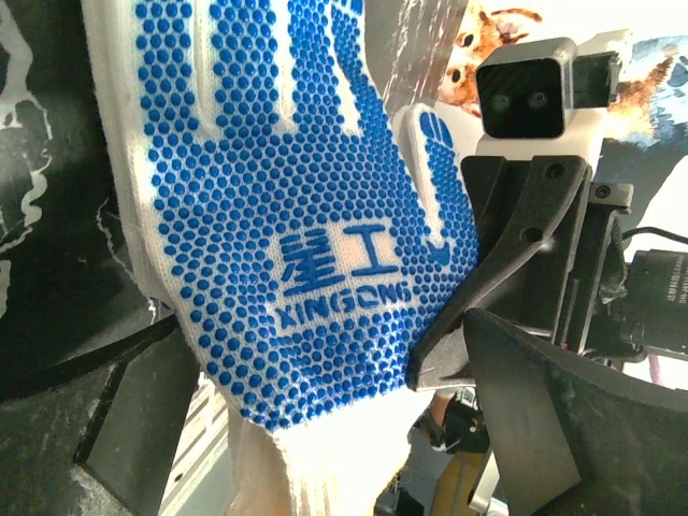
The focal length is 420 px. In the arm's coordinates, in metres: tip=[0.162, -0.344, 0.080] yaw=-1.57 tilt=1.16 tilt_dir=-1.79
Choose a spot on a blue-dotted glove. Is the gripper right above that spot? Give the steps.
Blue-dotted glove: at (304, 257)
Spot straight below the gripper: (333, 314)
Error right in the image ~ -0.001 m
Error up in the image ~ 0.036 m
Image right, in the arm's axes = (cos(yaw), sin(yaw)) = (cos(-1.57), sin(-1.57)) = (0.001, -1.000)
Image up, in the arm's axes = (-sin(yaw), cos(yaw)) = (1.000, 0.001)
Move = error right * image right + error up * image up = -0.001 * (0.001, -1.000) + 0.036 * (1.000, 0.001) = (0.036, 0.001) m
Target = tip + move = (0.162, -0.344) + (0.036, 0.001) = (0.198, -0.343) m
Length of the move = sqrt(0.036**2 + 0.001**2) = 0.036 m
Lined up (within 0.02 m)? 0.036 >= 0.02, so no
